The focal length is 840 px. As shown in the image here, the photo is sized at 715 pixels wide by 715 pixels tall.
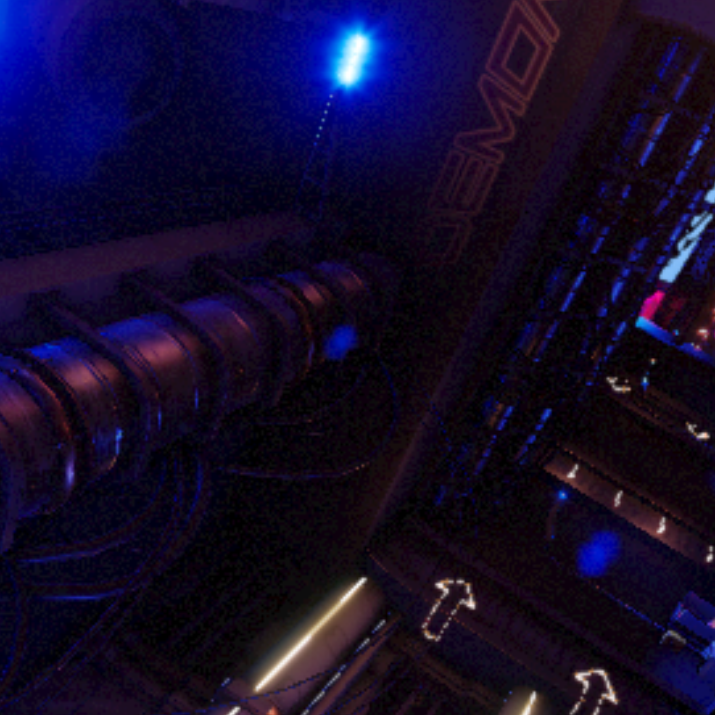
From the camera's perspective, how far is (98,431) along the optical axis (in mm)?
9883

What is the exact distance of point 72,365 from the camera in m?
9.98

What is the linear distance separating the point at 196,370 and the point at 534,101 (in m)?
7.75

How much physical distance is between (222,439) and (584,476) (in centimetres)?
1389

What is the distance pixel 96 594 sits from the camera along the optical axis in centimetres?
945

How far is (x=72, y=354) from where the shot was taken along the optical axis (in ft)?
33.3

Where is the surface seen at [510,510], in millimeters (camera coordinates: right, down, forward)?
(4559, 4563, 24180)

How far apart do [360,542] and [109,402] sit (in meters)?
9.99

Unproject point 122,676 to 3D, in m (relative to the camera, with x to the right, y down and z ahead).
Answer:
(-4.38, 6.11, 16.11)

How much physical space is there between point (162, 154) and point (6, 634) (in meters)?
10.5

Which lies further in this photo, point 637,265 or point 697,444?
point 697,444

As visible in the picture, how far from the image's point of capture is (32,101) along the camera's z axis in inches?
843

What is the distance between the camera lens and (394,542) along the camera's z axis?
20529mm

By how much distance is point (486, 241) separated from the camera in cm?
1574

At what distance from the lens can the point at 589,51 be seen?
1410 centimetres

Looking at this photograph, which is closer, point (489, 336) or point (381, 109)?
point (381, 109)

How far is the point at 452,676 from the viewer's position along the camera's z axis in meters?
18.7

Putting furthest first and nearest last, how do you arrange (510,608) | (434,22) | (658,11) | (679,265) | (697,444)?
(679,265)
(697,444)
(510,608)
(434,22)
(658,11)

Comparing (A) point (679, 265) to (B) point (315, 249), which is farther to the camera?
(A) point (679, 265)

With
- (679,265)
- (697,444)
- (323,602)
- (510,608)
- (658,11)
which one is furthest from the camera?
(679,265)

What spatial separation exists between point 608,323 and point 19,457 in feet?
47.7

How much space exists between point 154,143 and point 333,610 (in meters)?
11.0

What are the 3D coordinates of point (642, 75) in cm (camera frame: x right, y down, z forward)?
(598, -580, 1757)
